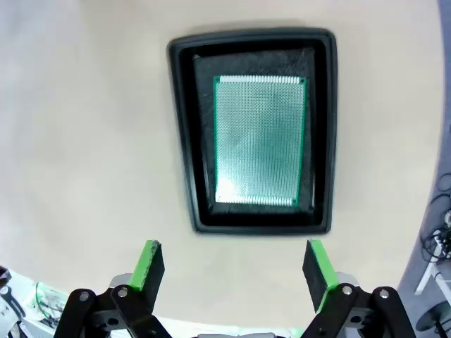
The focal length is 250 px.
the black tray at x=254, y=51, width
Roughly 13.4 centimetres.
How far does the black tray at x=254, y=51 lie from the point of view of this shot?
Roughly 19.8 centimetres.
